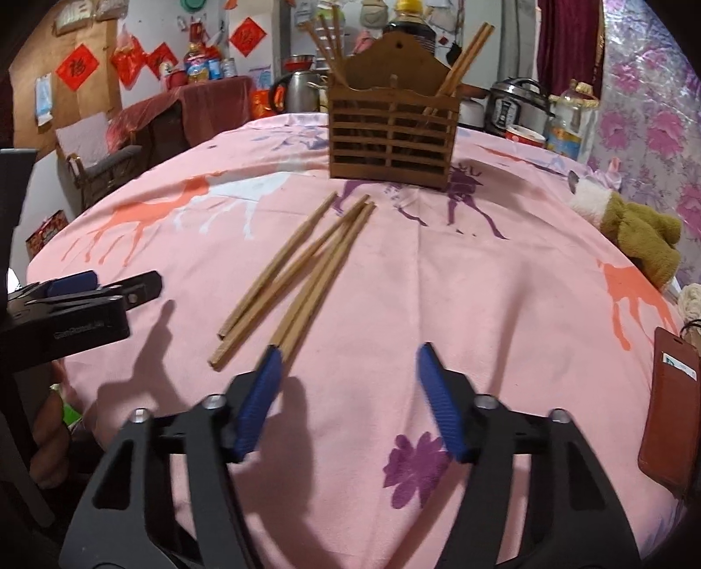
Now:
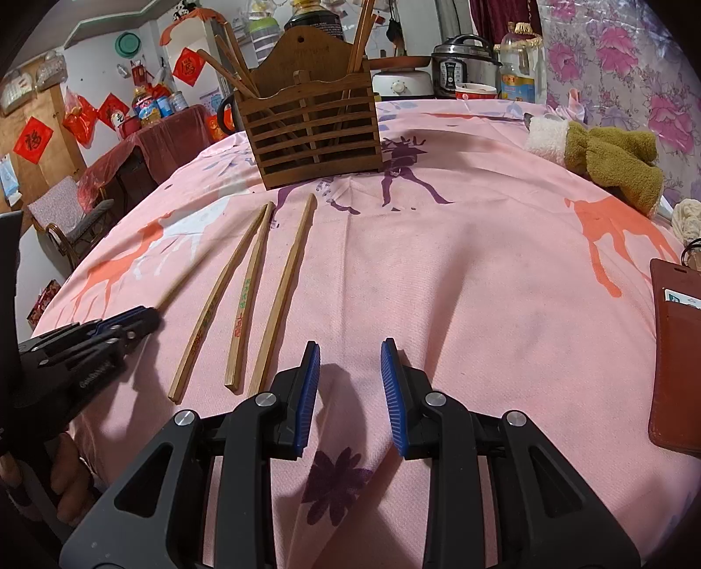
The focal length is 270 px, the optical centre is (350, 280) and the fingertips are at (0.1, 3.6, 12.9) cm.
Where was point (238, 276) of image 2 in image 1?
[303, 253]
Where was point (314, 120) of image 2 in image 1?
[396, 126]
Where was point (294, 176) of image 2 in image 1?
[362, 172]
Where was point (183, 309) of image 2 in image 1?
[232, 272]
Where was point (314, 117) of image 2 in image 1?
[395, 122]
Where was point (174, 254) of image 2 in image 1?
[224, 214]
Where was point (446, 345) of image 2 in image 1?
[505, 359]
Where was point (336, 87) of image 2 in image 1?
[427, 102]
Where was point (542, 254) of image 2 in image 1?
[574, 301]
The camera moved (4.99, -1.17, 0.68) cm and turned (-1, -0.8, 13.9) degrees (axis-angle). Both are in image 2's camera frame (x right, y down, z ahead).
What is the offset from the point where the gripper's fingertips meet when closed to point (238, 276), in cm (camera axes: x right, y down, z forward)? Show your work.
In image 1: (303, 253)
Lens distortion: too large to triangulate
Estimated depth ≈ 19.4 cm
Right of the camera ≈ -8.6 cm
Down from the camera ≈ -0.2 cm
Offset = (right, down, depth) − fingertips = (-8.6, -0.2, 19.4) − (0.1, 3.6, 12.9) = (-8.7, -3.8, 6.5) cm
Between the fingers? no
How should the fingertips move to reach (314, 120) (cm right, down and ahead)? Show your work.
In image 1: (396, 126)
Lens distortion: too large to triangulate
Estimated depth ≈ 24.6 cm
Right of the camera ≈ -3.8 cm
Down from the camera ≈ -16.7 cm
Offset = (right, down, depth) − fingertips = (-3.8, -16.7, 24.6) − (0.1, 3.6, 12.9) = (-3.9, -20.3, 11.7) cm
Between the fingers? no
